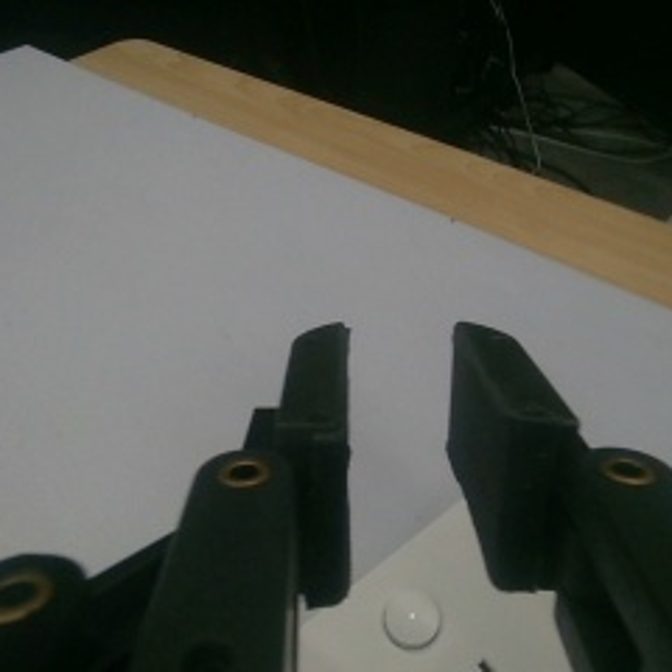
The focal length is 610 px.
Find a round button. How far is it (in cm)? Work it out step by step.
Pixel: (413, 620)
Endpoints: (385, 620), (441, 620)
Size in the image = 441 - 385 = 56 px
Physical size ≈ 1.4 cm
Depth = focal length * physical size / size in the image = 610 * 1.4 / 56 = 15.2 cm
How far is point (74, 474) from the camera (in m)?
0.217
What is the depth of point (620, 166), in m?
1.529
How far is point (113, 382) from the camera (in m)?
0.247
